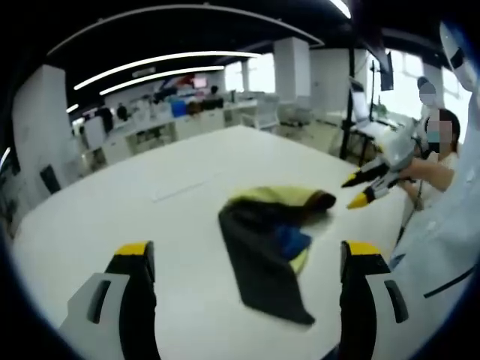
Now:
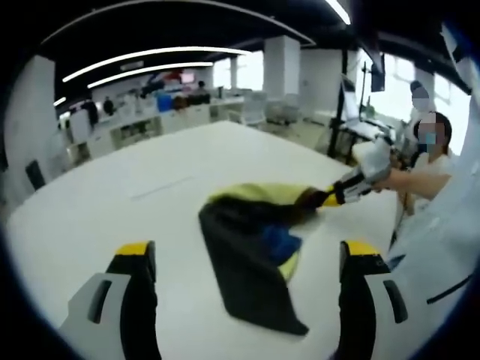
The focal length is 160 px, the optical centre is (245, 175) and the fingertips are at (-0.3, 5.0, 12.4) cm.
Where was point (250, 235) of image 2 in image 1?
[263, 234]
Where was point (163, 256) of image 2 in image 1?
[180, 255]
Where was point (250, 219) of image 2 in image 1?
[263, 219]
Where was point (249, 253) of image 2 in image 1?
[263, 250]
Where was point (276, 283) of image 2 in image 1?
[286, 277]
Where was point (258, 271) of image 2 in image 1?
[270, 266]
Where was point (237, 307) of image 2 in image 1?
[251, 298]
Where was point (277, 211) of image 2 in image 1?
[288, 212]
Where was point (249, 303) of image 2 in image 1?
[262, 295]
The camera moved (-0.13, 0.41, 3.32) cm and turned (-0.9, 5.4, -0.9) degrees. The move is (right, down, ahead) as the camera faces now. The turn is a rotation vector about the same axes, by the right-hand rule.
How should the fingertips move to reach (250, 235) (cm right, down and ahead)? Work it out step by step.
Same point in image 1: (263, 234)
Lens distortion: small
With the camera's turn undone = (263, 234) rotated by (0.9, -5.4, 0.9) degrees = (247, 231)
Parallax in y = 231 - 235 = -4 px, too small to triangulate
Depth by eye ≈ 28.3 cm
Right of the camera ≈ 0.8 cm
Down from the camera ≈ 11.2 cm
From the fingertips = (right, down, depth) - fingertips = (0.8, 11.2, 28.3) - (-0.3, 5.0, 12.4) = (1.1, 6.2, 15.9) cm
Between the fingers? no
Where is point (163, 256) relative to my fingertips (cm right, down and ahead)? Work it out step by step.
Same point in image 1: (180, 255)
Lens distortion: too large to triangulate
Depth by eye ≈ 24.9 cm
Right of the camera ≈ -16.0 cm
Down from the camera ≈ 15.6 cm
From the fingertips = (right, down, depth) - fingertips = (-16.0, 15.6, 24.9) - (-0.3, 5.0, 12.4) = (-15.7, 10.6, 12.5) cm
Between the fingers? no
